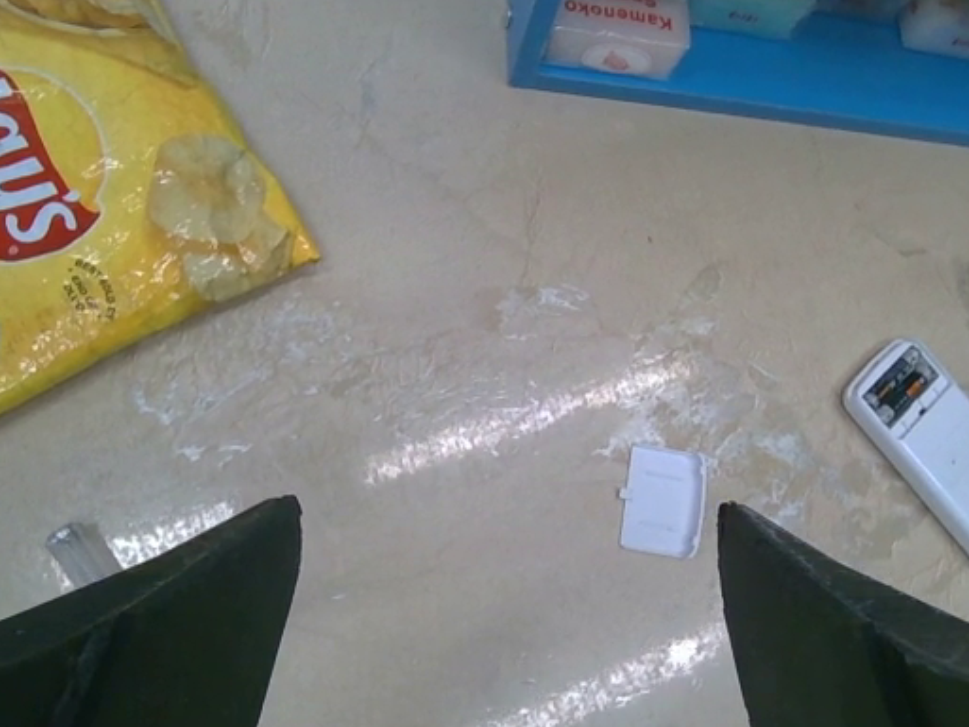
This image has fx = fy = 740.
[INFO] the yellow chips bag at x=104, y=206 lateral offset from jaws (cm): 16.5 left
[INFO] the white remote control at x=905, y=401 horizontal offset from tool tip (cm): 19.1 right
